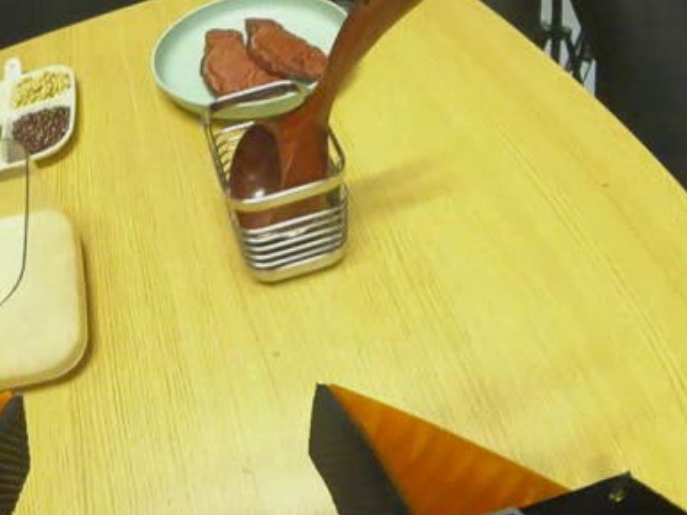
Looking through the camera, pixel (505, 222) is about 39 centimeters away.
In the depth comparison of pixel (551, 437) and pixel (103, 137), the closer one is pixel (551, 437).
Looking through the camera, pixel (629, 114) is about 79 centimeters away.
The depth of pixel (311, 475) is 30 centimeters.
From pixel (103, 137) to pixel (311, 475) it is 36 centimeters.
Out of pixel (155, 116) and pixel (18, 311), the one further from the camera is pixel (155, 116).
